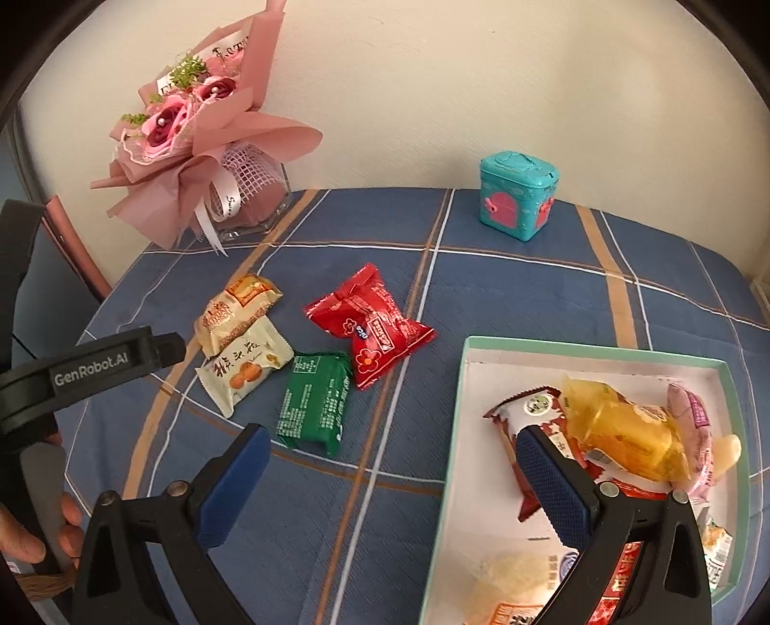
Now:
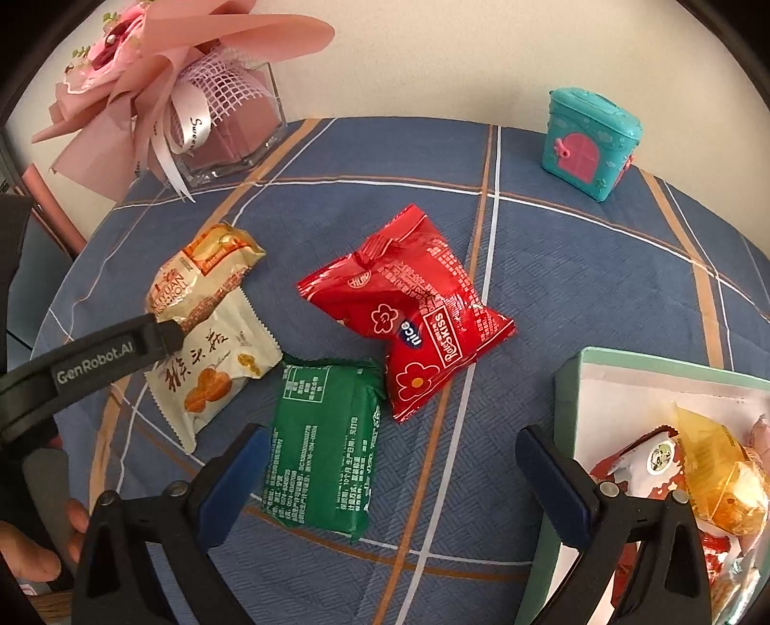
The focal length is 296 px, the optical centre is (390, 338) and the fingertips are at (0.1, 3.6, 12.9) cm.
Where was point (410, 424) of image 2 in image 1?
[367, 391]
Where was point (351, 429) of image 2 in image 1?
[330, 385]
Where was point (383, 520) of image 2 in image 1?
[349, 448]
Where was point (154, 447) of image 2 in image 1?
[198, 418]
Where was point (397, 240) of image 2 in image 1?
[359, 284]
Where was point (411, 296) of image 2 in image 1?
[361, 313]
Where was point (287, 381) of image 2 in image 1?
[296, 363]
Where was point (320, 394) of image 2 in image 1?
[314, 369]
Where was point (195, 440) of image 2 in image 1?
[233, 409]
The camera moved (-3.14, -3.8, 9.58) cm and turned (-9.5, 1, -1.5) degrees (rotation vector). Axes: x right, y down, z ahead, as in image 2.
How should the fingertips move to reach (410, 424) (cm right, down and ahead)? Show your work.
In image 1: (367, 391)
Lens distortion: small
Without the rotation = (367, 391) rotated by (9.5, -1, 1.5) degrees = (361, 341)
Parallax in y = 341 - 424 = -83 px
Pixels from centre = 341 - 338 = 3 px
Depth = (focal length · move down - pixels from centre · move ahead) / parallax = (296 · (-3.8) - 3 · 9.58) / (-83) = (-1124.8 - 28.74) / (-83) = -1153.54 / (-83) = 13.9 cm
Right of the camera = (x - centre x) · depth / focal length = (410 - 390) · 13.9 / 296 = 0.9 cm
Down from the camera = (y - centre y) · depth / focal length = (424 - 338) · 13.9 / 296 = 4.0 cm
Offset = (right, down, depth) - fingertips = (0.9, 4.0, 13.9) - (0.1, 3.6, 12.9) = (0.8, 0.4, 1.0) cm
Between the fingers? maybe
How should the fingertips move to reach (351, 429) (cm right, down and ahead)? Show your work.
In image 1: (330, 385)
Lens distortion: small
Without the rotation = (330, 385) rotated by (9.5, -1, 1.5) degrees = (325, 334)
Parallax in y = 334 - 429 = -95 px
Pixels from centre = 334 - 338 = -4 px
Depth = (focal length · move down - pixels from centre · move ahead) / parallax = (296 · (-3.8) - (-4) · 9.58) / (-95) = (-1124.8 - (-38.32)) / (-95) = -1086.48 / (-95) = 11.4 cm
Right of the camera = (x - centre x) · depth / focal length = (351 - 390) · 11.4 / 296 = -1.5 cm
Down from the camera = (y - centre y) · depth / focal length = (429 - 338) · 11.4 / 296 = 3.5 cm
Offset = (right, down, depth) - fingertips = (-1.5, 3.5, 11.4) - (0.1, 3.6, 12.9) = (-1.6, -0.1, -1.5) cm
Between the fingers? yes
